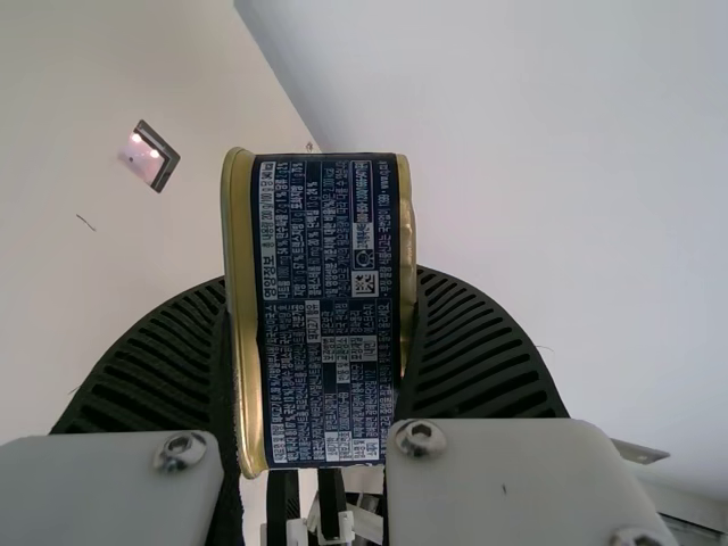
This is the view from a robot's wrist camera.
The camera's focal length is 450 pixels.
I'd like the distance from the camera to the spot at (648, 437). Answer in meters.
1.201 m

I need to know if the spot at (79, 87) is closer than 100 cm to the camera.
yep

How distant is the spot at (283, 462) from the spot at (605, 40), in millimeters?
563 mm

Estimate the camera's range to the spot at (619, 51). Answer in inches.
19.5 in

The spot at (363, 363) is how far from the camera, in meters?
0.112 m

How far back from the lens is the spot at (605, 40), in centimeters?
49.0 cm

